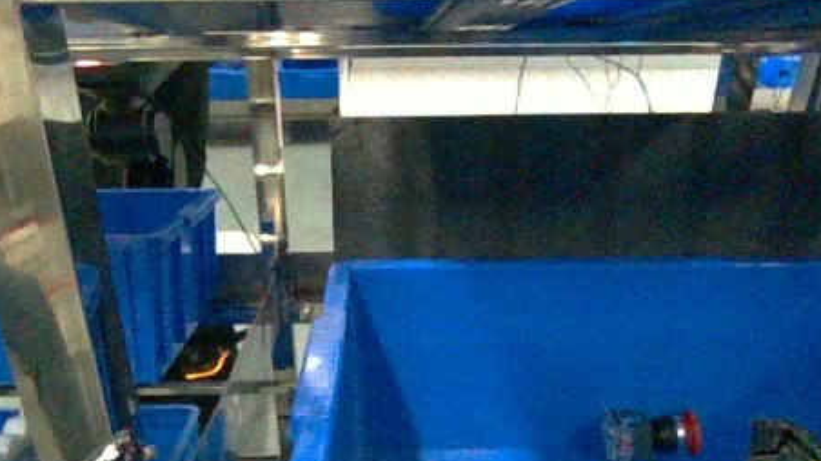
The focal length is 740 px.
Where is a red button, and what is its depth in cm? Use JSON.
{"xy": [649, 436], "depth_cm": 58.1}
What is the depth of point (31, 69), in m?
0.247
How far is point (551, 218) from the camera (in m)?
0.569
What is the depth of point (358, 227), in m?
0.571
